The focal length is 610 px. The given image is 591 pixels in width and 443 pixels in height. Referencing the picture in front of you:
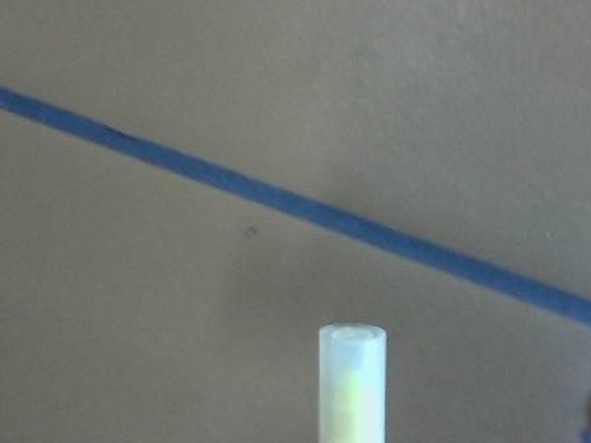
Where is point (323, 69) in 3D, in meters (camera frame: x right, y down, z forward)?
(0.013, -0.072, 0.284)

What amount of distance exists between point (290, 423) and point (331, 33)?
177mm

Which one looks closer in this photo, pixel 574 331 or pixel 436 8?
pixel 574 331

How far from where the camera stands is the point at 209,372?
0.853 feet

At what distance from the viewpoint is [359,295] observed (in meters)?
0.264

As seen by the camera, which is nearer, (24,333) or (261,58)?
(24,333)

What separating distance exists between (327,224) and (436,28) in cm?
10.8

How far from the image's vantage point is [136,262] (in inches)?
10.61

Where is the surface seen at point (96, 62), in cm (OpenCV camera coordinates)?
(-9.5, -7.6, 28.8)

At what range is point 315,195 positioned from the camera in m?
0.273

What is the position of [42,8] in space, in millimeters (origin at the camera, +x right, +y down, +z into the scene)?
(-124, -105, 293)

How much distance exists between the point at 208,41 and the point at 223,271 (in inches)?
4.36

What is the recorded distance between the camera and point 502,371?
25.7 cm

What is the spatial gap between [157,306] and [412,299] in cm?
11.0

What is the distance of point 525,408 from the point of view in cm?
25.4

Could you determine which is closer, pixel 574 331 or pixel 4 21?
pixel 574 331

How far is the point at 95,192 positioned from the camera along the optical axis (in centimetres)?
27.6

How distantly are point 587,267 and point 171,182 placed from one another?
18.6 centimetres

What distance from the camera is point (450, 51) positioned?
28.3 cm

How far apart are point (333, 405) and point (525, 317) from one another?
0.471 feet

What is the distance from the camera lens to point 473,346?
0.849 feet
